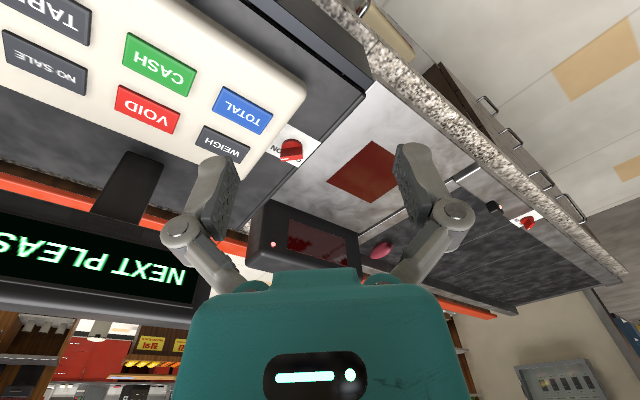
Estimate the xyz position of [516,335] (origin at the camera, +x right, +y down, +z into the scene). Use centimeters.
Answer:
(186.7, 128.8, 253.2)

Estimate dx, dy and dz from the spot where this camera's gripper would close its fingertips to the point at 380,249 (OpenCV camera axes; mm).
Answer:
(205, 183, 775)

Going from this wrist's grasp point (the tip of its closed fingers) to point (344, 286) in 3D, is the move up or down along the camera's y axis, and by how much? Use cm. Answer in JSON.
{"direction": "down", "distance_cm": 3.8}

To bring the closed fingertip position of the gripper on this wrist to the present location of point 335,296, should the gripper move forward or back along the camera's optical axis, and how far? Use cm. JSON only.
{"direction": "back", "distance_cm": 6.0}

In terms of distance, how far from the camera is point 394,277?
0.073 meters

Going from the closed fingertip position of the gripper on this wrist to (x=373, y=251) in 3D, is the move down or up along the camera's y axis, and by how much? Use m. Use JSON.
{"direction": "down", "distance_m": 0.197}

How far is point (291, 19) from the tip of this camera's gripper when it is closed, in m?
0.271

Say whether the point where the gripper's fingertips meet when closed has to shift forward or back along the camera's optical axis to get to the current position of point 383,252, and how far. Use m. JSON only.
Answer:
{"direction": "forward", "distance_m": 0.766}

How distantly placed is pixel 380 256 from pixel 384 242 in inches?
2.19

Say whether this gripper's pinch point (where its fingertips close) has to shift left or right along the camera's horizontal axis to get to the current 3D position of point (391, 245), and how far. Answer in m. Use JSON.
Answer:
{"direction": "right", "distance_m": 0.240}

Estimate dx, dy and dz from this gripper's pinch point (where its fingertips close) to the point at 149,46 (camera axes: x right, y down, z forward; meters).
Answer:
(-0.179, -0.146, 0.164)

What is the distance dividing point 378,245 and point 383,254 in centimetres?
3.4

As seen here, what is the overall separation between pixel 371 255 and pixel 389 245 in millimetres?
95

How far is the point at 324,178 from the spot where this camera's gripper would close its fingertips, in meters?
0.538

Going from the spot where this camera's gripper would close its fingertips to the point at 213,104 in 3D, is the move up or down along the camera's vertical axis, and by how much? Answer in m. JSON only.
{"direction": "up", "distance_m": 0.106}

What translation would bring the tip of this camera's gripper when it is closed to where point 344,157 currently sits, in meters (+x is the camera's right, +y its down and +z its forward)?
(0.058, -0.079, 0.483)

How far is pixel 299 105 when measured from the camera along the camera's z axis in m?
0.354

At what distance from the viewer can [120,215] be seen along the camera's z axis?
0.383 meters

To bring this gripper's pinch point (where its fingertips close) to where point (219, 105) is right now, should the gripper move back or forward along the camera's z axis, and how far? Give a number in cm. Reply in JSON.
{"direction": "forward", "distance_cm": 22.0}

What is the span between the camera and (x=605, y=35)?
49.23 inches
